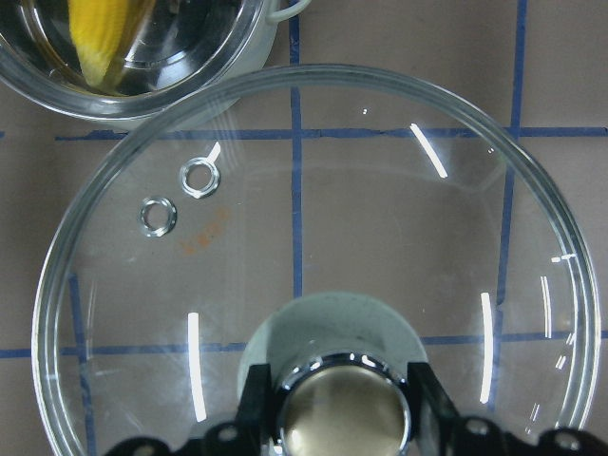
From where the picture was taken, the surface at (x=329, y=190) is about 479 mm away.
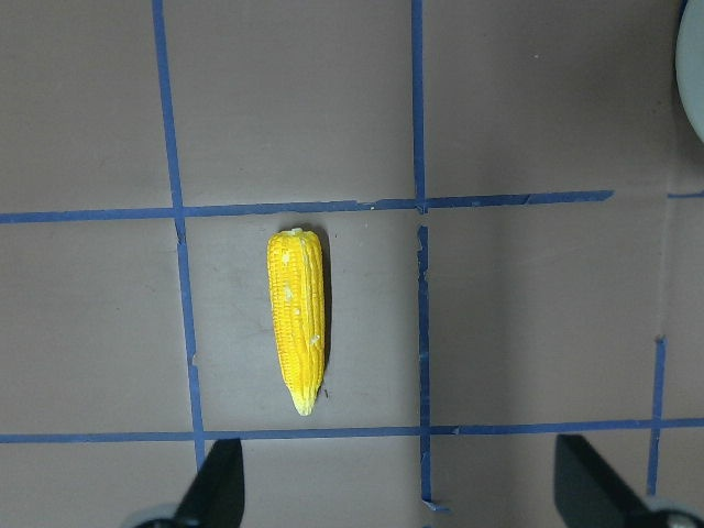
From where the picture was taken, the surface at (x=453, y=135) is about 484 mm away.
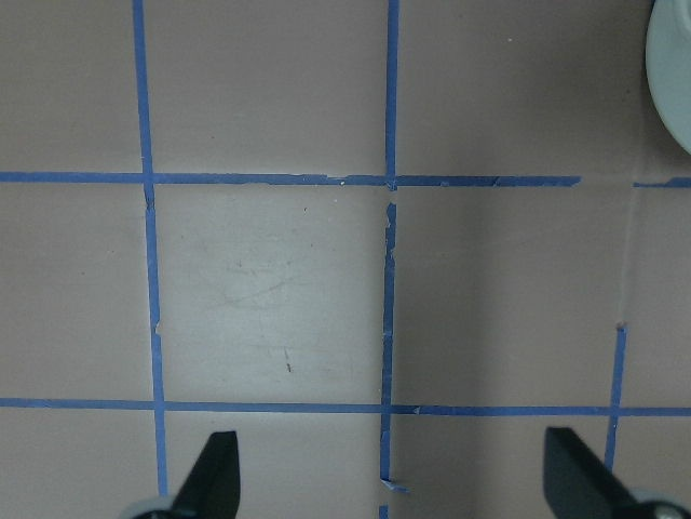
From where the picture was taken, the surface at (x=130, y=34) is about 470 mm away.
